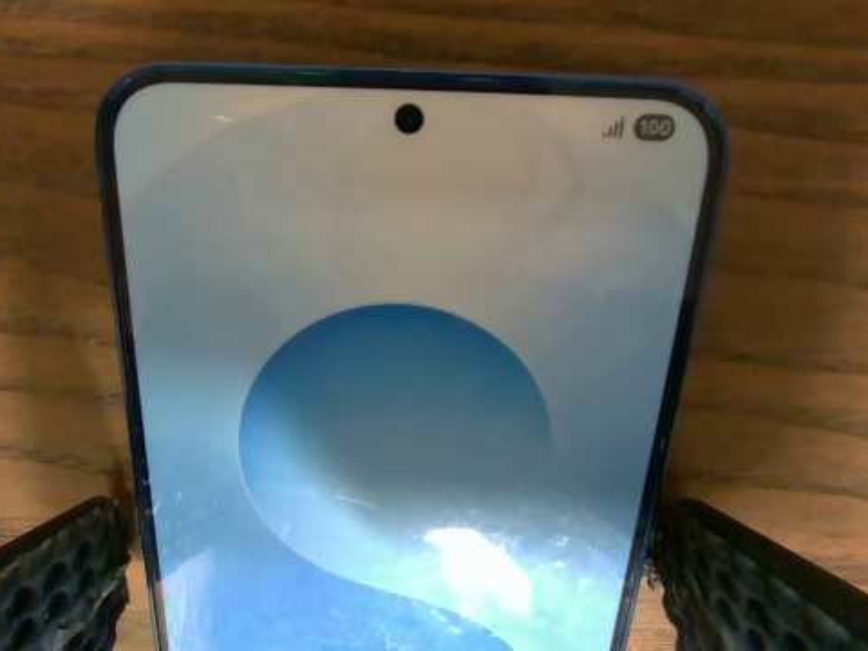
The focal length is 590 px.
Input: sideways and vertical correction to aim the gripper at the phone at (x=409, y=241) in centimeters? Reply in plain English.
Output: Depth aside, aligning with the phone at (x=409, y=241) needs a move of 0.4cm right and 4.9cm up.
